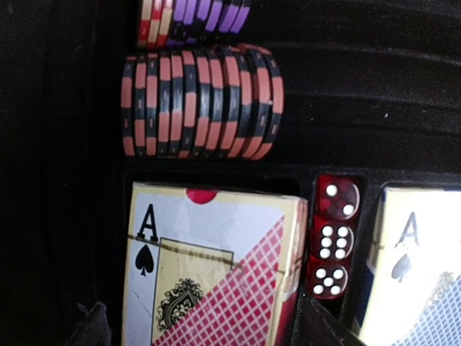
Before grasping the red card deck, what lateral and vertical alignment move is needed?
Right 3 mm and up 17 mm.
